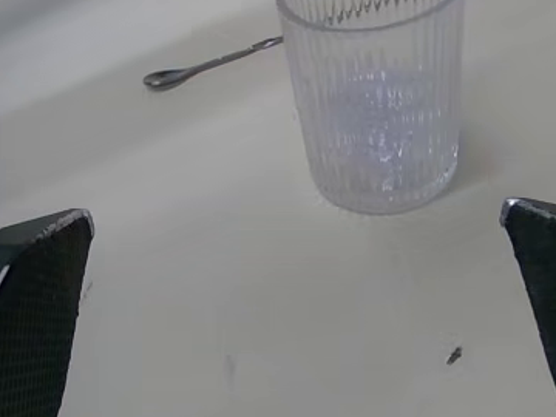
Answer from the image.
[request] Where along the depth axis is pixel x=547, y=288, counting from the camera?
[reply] Approx. 96 millimetres.
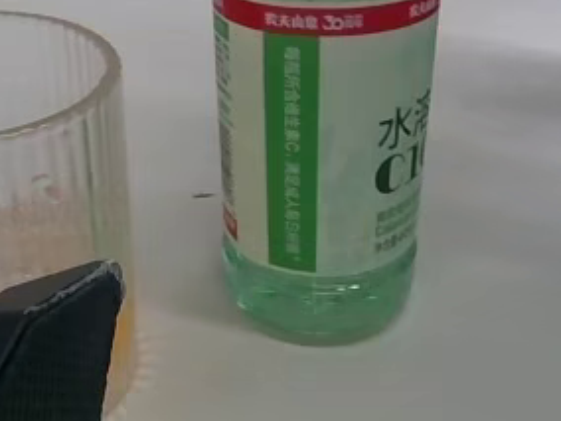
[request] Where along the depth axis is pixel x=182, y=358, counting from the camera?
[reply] Approx. 232 millimetres.
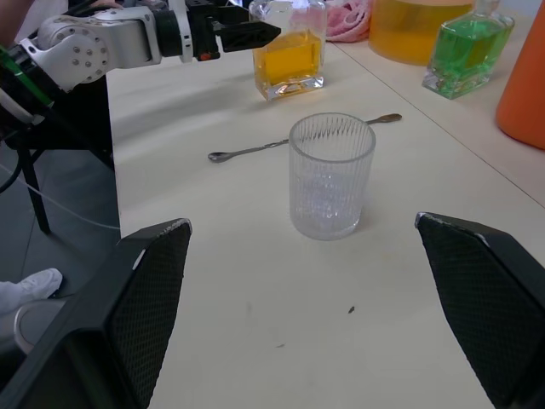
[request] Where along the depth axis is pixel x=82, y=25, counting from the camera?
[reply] Approx. 329 millimetres.
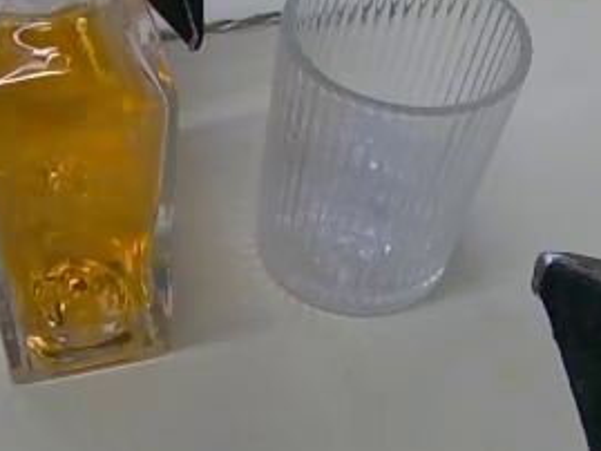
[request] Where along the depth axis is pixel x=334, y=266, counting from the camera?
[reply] Approx. 273 millimetres.
